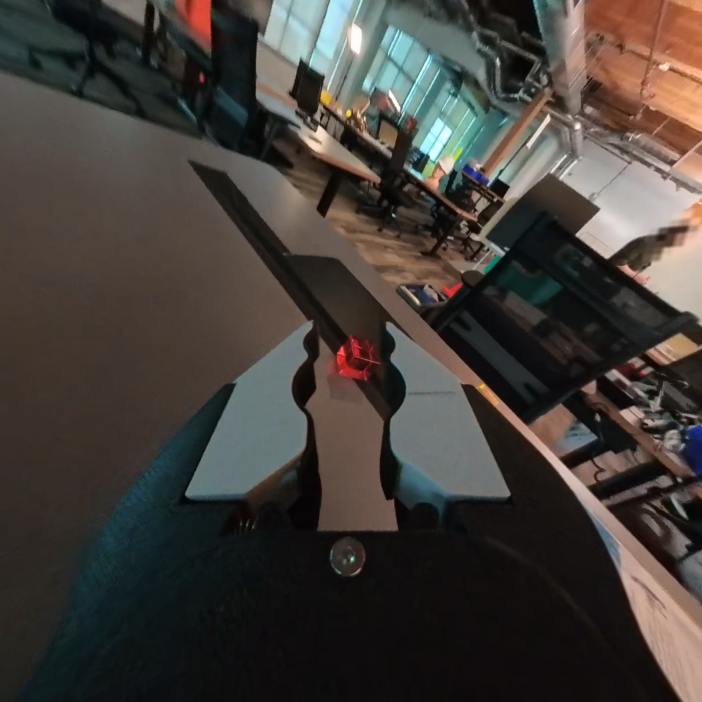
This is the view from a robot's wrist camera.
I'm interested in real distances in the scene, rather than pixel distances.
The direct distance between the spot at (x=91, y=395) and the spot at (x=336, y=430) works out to 13.2 cm.
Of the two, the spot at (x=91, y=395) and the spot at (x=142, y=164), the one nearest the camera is the spot at (x=91, y=395).
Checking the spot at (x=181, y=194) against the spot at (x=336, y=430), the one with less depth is the spot at (x=336, y=430).
